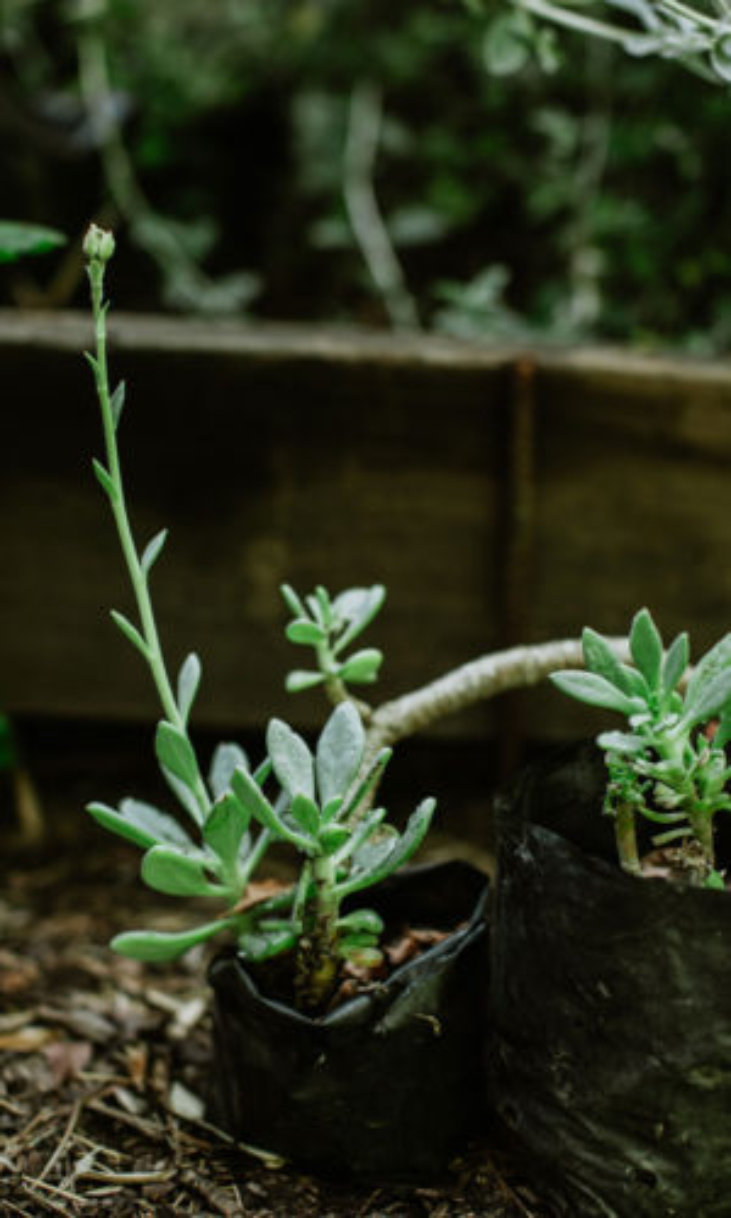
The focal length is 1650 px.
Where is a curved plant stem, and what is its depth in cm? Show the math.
Pixel: (473, 688)
Endpoints: (369, 729), (625, 639)
Span in pixels = √((625 − 369)² + (729 − 639)²) = 271 px
True span ≈ 12.4 cm
Depth = focal length × true span ÷ span in pixels = 1650 × 12.4 ÷ 271 = 75.5 cm
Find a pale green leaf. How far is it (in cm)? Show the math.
Pixel: (339, 751)
Endpoints: (327, 802), (349, 702)
Span in pixels = √((349 − 327)² + (802 − 702)²) = 102 px
True span ≈ 4.3 cm
Depth = focal length × true span ÷ span in pixels = 1650 × 4.3 ÷ 102 = 69.6 cm
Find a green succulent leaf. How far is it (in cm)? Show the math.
Pixel: (166, 941)
Endpoints: (113, 951), (232, 924)
Span in pixels = √((232 − 113)² + (951 − 924)²) = 122 px
True span ≈ 5.1 cm
Depth = focal length × true span ÷ span in pixels = 1650 × 5.1 ÷ 122 = 69.0 cm
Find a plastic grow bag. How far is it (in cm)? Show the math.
Pixel: (366, 1048)
Endpoints: (259, 1146), (486, 936)
Span in pixels = √((486 − 259)² + (1146 − 936)²) = 309 px
True span ≈ 13.2 cm
Depth = focal length × true span ÷ span in pixels = 1650 × 13.2 ÷ 309 = 70.5 cm
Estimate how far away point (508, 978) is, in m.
0.685
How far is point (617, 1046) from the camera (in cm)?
64.2
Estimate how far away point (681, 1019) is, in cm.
63.1
